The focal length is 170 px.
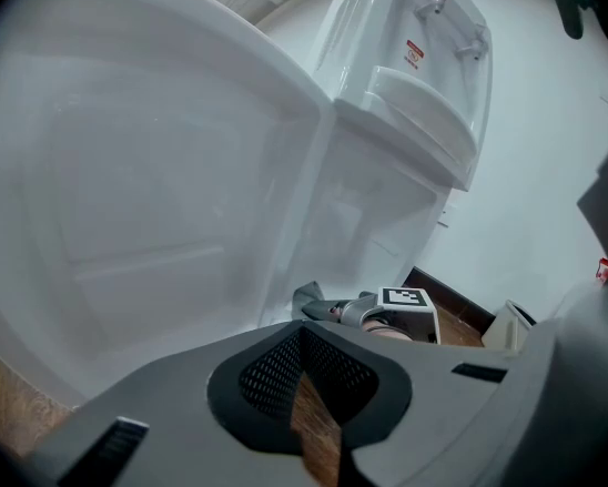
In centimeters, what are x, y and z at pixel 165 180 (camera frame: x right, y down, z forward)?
(-10.2, -4.6, 9.9)

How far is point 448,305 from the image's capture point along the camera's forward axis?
1.941 ft

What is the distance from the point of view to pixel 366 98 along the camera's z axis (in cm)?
12.7

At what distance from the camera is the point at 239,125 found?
11.7cm

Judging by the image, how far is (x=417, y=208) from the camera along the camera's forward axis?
0.933 ft

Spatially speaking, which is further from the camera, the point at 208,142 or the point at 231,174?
the point at 231,174

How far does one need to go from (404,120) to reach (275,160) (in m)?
0.149

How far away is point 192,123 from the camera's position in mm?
92

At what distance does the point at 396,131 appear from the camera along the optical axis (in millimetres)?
150

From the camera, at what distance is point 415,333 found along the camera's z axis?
6.26 inches

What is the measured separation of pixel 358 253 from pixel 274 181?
0.922 feet

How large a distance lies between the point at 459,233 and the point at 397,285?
0.541 meters

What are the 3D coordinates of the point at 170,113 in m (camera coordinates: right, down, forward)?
(-0.091, -0.087, 0.077)

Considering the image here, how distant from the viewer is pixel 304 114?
0.131 meters

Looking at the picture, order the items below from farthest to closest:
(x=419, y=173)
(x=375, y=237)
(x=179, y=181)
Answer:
(x=375, y=237), (x=419, y=173), (x=179, y=181)

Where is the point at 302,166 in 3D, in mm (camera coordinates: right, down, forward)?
(-2, -76, 157)

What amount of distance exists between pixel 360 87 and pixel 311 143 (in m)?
0.078

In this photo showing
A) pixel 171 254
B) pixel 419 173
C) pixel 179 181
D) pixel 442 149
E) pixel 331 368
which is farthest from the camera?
pixel 419 173

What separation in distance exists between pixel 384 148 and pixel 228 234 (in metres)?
0.223

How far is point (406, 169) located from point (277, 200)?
0.202 m

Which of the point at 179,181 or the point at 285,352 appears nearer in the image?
the point at 285,352

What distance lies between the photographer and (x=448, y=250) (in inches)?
23.96
